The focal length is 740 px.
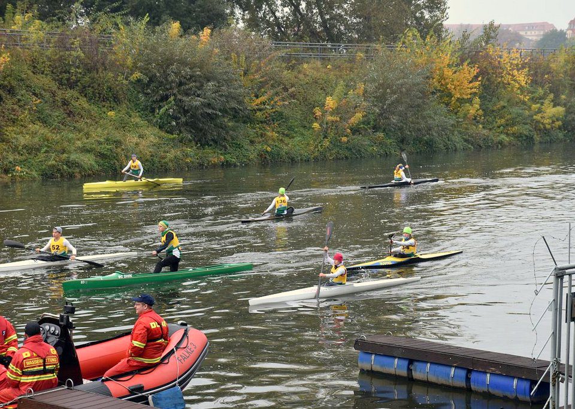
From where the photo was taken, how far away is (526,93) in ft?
215

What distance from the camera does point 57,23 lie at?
46750 millimetres

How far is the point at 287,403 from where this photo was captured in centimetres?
1046

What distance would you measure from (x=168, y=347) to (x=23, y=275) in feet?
29.7

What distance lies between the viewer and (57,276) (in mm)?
18391

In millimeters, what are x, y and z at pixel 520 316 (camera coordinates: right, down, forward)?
(4686, 2255, 14820)

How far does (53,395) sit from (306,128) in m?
43.0

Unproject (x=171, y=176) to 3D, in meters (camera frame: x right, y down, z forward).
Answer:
(-6.14, -1.49, 38.97)

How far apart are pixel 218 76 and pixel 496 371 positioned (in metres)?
36.0

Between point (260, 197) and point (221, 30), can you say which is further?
point (221, 30)

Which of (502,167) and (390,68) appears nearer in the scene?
(502,167)

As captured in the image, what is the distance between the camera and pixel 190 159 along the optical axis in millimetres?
42281

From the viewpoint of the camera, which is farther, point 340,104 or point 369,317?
point 340,104

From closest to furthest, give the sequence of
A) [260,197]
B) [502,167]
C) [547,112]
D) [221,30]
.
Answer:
1. [260,197]
2. [502,167]
3. [221,30]
4. [547,112]

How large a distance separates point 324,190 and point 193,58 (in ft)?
46.7

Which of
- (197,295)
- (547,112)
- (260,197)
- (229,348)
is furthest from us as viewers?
(547,112)

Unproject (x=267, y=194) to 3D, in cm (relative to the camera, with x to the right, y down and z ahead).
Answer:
(-89, -45, 3250)

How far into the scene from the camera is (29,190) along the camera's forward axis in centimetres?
3259

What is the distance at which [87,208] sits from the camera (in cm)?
2839

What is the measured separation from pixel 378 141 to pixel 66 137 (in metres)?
22.4

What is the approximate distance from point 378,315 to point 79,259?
824cm

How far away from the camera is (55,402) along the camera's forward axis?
8.83 meters

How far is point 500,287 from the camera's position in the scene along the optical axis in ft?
56.4
